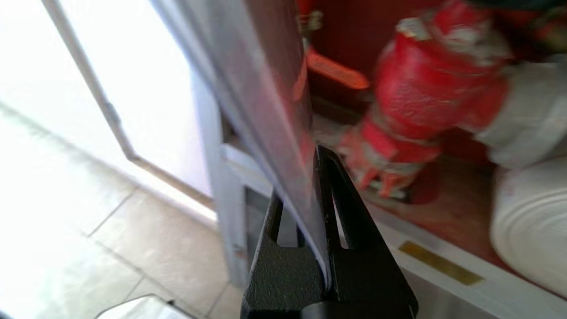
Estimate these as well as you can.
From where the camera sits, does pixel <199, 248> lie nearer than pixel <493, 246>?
no
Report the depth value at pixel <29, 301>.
approximately 1.153 meters
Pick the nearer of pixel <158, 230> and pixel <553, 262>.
pixel <553, 262>
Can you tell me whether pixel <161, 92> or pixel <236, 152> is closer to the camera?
pixel <236, 152>
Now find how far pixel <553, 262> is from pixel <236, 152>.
approximately 0.389 meters
